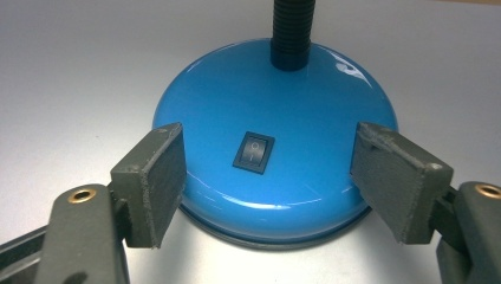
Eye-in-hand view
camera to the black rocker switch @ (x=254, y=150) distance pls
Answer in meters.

0.124 meters

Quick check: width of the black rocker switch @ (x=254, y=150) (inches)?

0.6 inches

